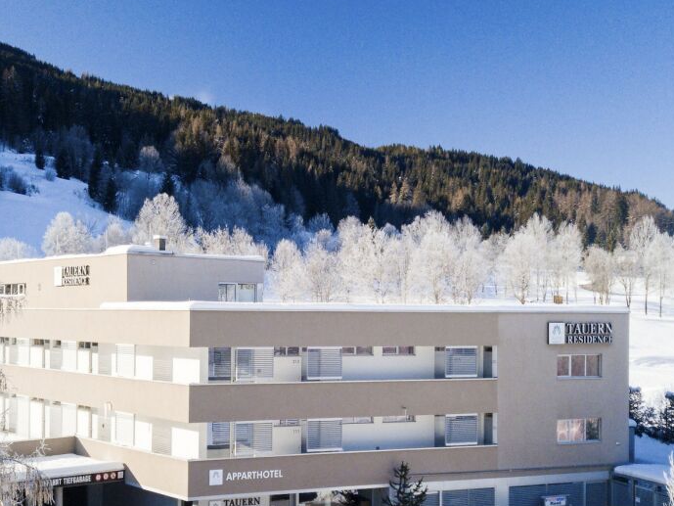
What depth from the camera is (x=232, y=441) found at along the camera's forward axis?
3098cm

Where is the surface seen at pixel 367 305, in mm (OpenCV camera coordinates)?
(1305, 2331, 33086)

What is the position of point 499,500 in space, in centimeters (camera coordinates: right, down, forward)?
(749, 1147, 3505)

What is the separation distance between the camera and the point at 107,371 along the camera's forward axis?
35.2m

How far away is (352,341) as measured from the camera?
33.0 m

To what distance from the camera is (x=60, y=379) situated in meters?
37.7

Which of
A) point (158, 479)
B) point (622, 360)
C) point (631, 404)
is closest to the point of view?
point (158, 479)

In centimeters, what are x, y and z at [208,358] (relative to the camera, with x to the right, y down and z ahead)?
(-528, 437, 3092)

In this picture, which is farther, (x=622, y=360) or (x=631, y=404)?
(x=631, y=404)

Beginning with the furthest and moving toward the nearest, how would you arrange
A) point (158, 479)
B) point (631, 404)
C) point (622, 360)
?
point (631, 404) → point (622, 360) → point (158, 479)

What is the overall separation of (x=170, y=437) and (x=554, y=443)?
18.0 meters

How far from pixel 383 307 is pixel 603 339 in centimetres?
1179

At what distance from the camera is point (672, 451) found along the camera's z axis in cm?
4097

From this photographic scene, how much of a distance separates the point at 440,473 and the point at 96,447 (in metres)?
15.7

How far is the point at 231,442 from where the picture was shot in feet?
102

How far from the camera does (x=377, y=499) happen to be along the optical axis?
111 feet

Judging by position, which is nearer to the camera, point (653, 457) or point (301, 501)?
point (301, 501)

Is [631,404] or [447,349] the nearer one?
[447,349]

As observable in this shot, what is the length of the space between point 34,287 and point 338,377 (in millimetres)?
18509

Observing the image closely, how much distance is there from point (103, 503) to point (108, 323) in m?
9.21

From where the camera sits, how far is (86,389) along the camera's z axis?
35.7 metres

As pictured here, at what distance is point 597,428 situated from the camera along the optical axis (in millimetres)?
37280

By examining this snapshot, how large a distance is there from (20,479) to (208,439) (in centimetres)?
1240
